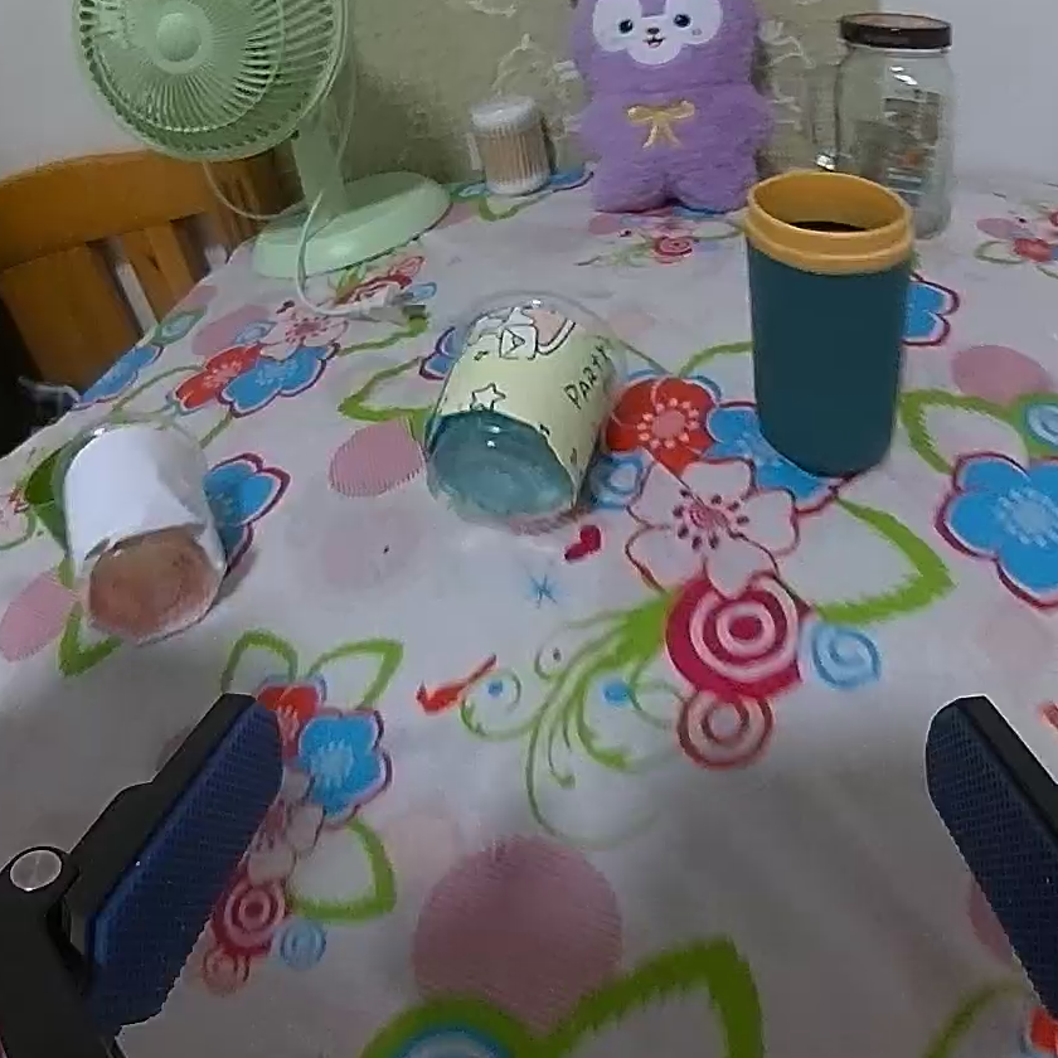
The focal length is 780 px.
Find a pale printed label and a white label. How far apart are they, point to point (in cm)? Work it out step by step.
Pale printed label: pixel (528, 417), depth ~ 27.1 cm
White label: pixel (135, 479), depth ~ 27.3 cm
Offset across the image ~ 16.4 cm
Depth offset = 27.3 - 27.1 = 0.2 cm
Straight-line distance = sqrt(offset across the image**2 + depth offset**2) = sqrt(16.4**2 + 0.2**2) = 16.4 cm
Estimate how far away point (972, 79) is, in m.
0.503
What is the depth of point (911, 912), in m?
0.175
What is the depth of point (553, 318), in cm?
30.3
